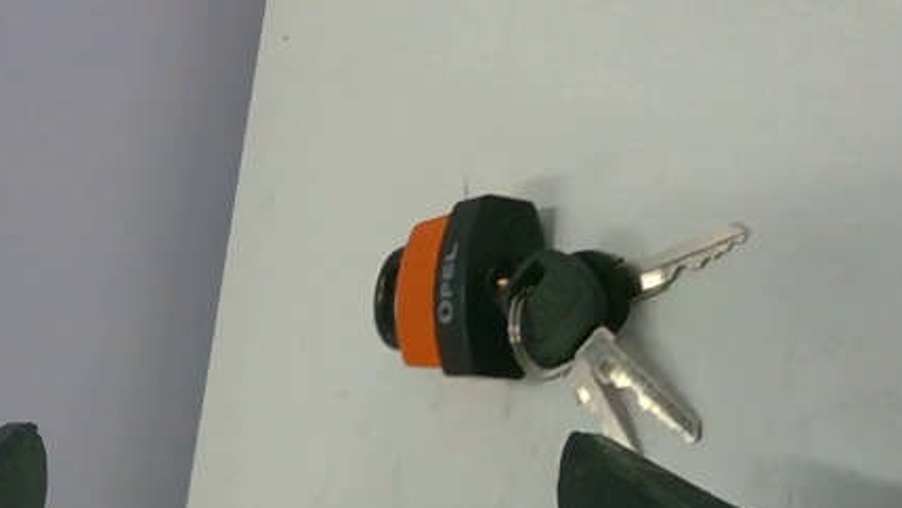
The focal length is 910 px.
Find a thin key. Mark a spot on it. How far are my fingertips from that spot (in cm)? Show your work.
Where the fingertips would meet: at (300, 446), depth ≈ 14.9 cm
Thin key: at (680, 261), depth ≈ 19.6 cm
Ahead = object depth − fingertip depth = 19.6 − 14.9 = 4.7 cm
Right of the fingertips ≈ 8.1 cm
Down from the fingertips ≈ -3.4 cm
Total distance = √(ahead² + right² + down²) = √(4.7² + 8.1² + (-3.4)²) = 10.0 cm
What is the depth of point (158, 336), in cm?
48.4
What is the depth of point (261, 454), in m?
0.378
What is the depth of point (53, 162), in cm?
44.9
